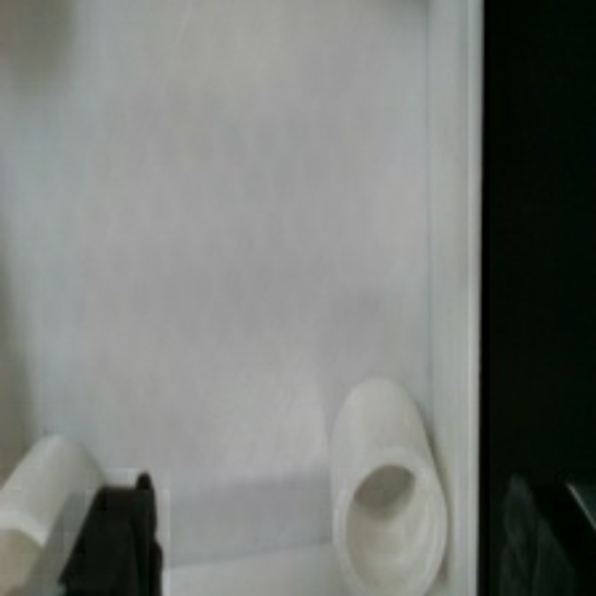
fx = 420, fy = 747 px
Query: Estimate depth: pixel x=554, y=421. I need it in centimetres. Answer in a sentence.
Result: In camera coordinates, pixel x=554, y=421 has a depth of 14.8cm.
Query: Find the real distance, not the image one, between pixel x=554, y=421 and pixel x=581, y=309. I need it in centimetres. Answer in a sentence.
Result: As the crow flies, pixel x=554, y=421 to pixel x=581, y=309 is 2.4cm.
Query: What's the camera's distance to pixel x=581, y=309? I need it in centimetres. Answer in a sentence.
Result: Pixel x=581, y=309 sits 14.0cm from the camera.
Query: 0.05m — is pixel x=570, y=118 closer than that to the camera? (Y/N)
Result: N
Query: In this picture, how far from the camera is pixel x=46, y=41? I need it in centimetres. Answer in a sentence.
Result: From the viewpoint of this photo, pixel x=46, y=41 is 12.5cm away.
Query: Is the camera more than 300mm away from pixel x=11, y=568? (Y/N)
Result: N
